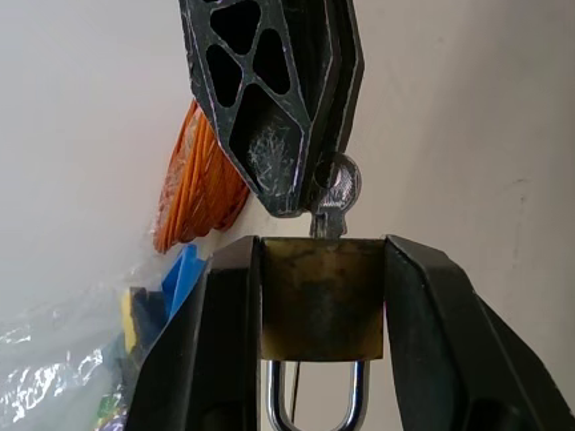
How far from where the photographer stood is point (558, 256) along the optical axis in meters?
0.154

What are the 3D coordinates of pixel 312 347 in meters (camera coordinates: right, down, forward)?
(0.005, 0.025, 0.099)

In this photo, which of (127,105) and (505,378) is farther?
(127,105)

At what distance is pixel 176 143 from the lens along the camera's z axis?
744 mm

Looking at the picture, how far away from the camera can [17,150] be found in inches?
26.23

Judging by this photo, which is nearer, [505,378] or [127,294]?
[505,378]

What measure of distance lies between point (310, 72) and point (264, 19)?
0.012 m

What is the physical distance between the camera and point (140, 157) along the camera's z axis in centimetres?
72.3

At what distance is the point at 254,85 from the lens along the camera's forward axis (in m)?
0.092

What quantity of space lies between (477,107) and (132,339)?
40.9 centimetres

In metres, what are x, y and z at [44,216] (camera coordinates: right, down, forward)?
(-0.304, 0.001, 0.651)

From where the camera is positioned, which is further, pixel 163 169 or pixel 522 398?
pixel 163 169

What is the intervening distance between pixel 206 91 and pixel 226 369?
5.3 cm

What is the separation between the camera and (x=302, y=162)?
93 mm

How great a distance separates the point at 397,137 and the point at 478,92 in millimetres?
60

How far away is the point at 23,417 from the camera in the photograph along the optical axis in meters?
0.464

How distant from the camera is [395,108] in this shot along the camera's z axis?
28.0 centimetres

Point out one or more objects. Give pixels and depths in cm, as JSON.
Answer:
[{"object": "key", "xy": [334, 198], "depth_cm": 9.8}, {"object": "brass padlock", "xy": [321, 298], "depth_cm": 9.7}]
